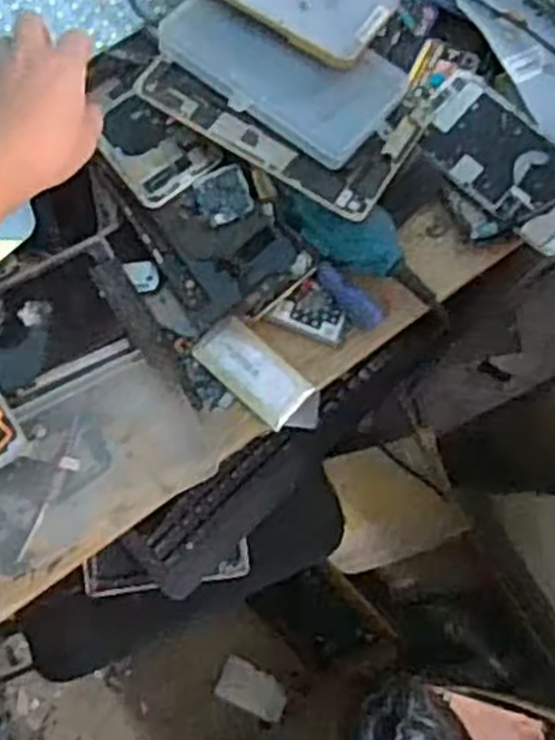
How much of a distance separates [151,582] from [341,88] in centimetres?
57.8

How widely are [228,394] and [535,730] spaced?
0.757 m

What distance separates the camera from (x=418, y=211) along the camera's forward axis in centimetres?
69.1

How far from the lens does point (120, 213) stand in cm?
67.5

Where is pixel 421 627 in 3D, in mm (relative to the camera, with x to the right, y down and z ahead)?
(201, 361, 1299)

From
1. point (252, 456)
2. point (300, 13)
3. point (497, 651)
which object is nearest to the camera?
point (300, 13)

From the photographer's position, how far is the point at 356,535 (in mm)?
1274

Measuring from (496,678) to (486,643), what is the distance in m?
0.045

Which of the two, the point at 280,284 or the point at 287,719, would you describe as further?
the point at 287,719

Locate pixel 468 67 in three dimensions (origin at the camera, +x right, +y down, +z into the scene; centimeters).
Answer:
(15.2, -24.3, 70.2)

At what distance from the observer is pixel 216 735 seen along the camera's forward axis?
128.8 cm

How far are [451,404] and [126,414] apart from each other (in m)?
0.785

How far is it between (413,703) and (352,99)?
675 millimetres

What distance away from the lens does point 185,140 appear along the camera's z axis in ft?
2.209

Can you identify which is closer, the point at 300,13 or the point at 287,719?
the point at 300,13

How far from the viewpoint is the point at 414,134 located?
0.682m

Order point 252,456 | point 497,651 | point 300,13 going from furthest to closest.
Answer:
1. point 497,651
2. point 252,456
3. point 300,13

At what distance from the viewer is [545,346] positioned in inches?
55.42

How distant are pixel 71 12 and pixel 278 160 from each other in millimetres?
208

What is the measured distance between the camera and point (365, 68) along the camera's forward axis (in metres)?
0.652

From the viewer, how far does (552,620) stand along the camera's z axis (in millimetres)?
1179

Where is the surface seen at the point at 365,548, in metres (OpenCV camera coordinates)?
(0.121, 0.248, 1.277)

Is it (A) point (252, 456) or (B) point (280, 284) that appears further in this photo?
(A) point (252, 456)
